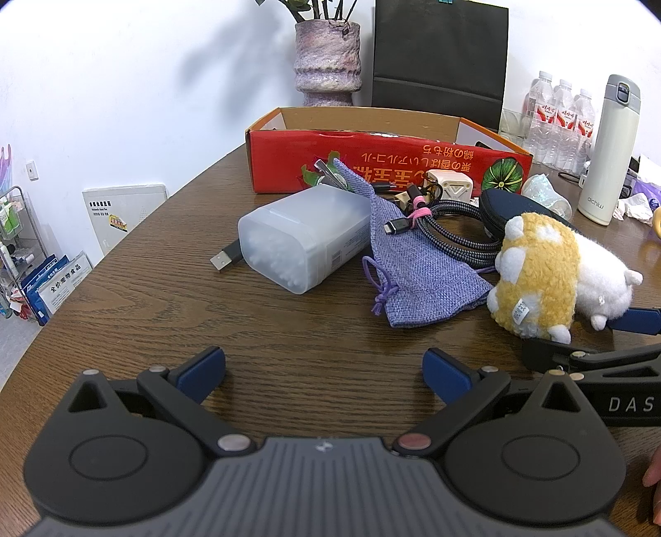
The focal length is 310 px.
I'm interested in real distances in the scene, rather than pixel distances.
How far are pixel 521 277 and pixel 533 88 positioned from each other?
2.084ft

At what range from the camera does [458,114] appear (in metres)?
0.48

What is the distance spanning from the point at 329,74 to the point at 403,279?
0.46 metres

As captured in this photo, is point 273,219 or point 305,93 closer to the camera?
point 273,219

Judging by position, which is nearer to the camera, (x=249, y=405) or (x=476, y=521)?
(x=476, y=521)

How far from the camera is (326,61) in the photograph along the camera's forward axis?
45.1 centimetres

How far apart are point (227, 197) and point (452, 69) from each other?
46.1 centimetres

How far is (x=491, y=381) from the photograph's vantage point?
0.269 ft

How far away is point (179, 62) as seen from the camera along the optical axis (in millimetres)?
572

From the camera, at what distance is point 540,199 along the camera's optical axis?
9.89 inches

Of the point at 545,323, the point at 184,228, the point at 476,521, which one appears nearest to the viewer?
the point at 476,521

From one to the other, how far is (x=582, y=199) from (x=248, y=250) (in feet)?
1.54

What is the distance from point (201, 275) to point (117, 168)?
87.3 cm

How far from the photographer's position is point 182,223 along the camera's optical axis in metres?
0.28

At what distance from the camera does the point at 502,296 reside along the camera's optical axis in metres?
0.16

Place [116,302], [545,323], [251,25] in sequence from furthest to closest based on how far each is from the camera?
[251,25]
[116,302]
[545,323]

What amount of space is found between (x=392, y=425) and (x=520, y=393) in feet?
0.21

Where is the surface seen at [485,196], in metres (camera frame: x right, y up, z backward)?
(0.139, 0.070, -0.238)

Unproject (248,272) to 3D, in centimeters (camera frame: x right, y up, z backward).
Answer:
(-5.5, 0.2, -21.5)

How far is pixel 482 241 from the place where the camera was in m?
0.26

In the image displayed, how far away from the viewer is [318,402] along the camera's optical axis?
0.14m

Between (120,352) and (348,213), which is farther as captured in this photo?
(348,213)

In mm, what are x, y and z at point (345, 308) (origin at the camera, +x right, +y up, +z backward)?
(12, -20, -188)
